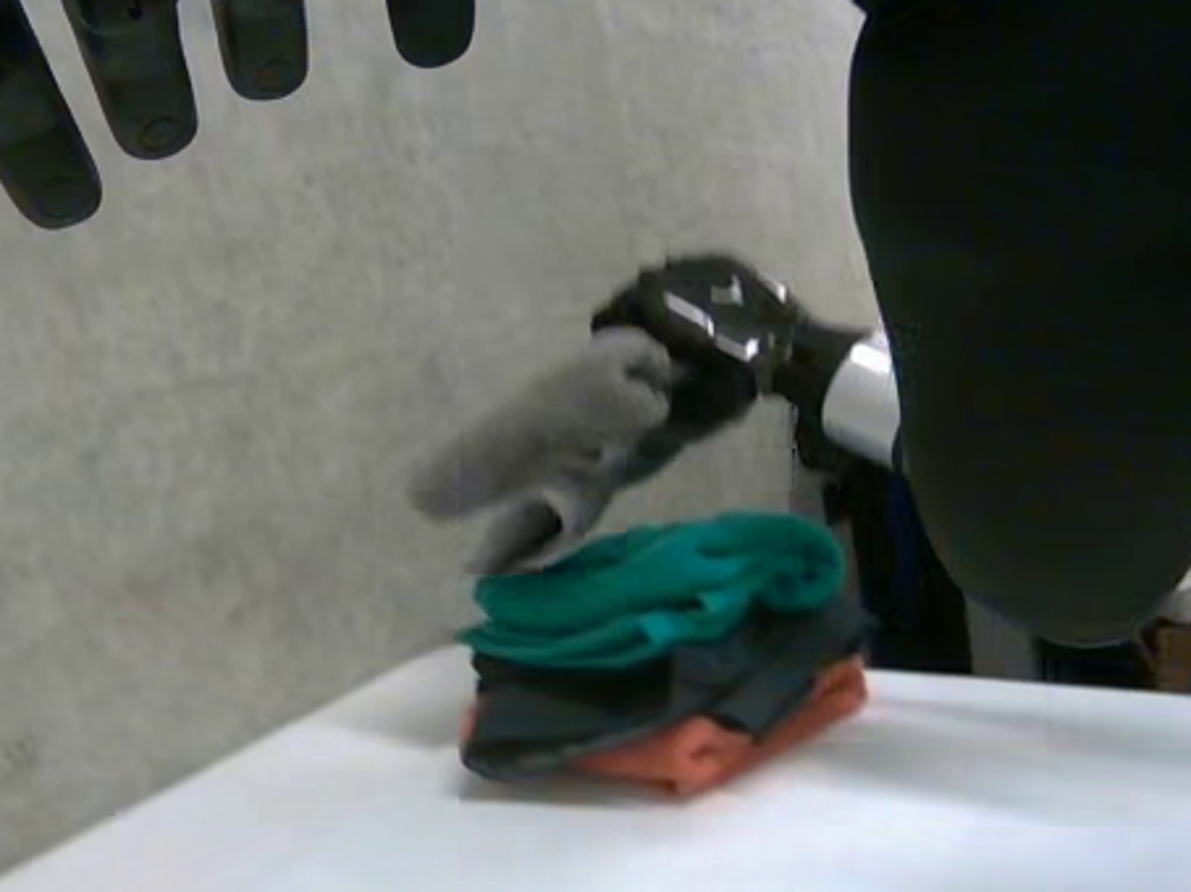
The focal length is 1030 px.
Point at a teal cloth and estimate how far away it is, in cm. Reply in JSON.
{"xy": [649, 591], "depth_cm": 60.9}
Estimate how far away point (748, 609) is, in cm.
63.5
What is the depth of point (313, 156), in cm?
94.0
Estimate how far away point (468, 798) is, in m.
0.672
